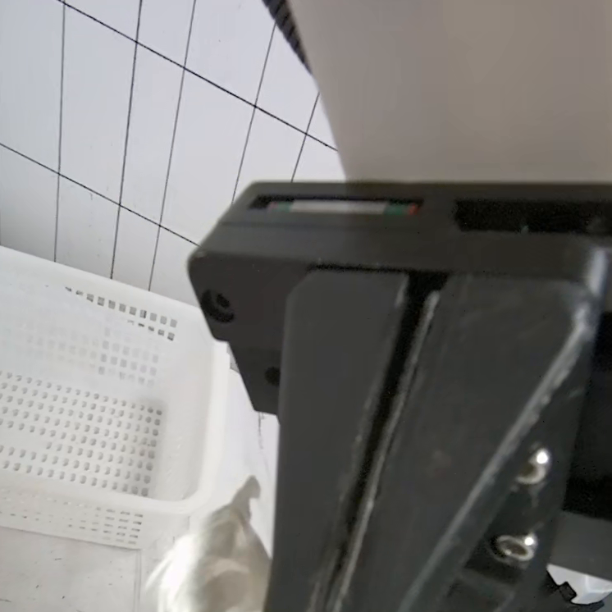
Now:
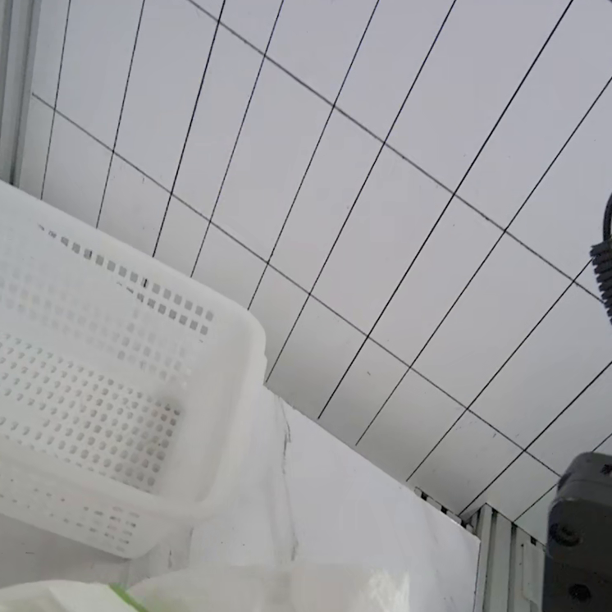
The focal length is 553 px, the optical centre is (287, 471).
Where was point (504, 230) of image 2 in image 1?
hidden
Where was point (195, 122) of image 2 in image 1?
[131, 137]
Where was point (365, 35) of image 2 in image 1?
[272, 38]
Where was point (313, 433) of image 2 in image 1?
hidden
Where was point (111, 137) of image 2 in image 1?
[54, 161]
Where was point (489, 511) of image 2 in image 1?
hidden
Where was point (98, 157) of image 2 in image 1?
[46, 180]
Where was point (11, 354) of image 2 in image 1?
[6, 387]
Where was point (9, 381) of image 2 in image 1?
[9, 412]
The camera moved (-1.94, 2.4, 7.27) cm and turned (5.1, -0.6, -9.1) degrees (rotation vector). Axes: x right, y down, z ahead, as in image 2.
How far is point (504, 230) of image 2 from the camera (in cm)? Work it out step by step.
Match in image 1: hidden, so can't triangulate
Depth ≈ 53.1 cm
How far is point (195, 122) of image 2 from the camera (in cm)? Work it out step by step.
Match in image 1: (131, 137)
Lens distortion: small, but non-square pixels can throw off triangulation
Depth ≈ 58.0 cm
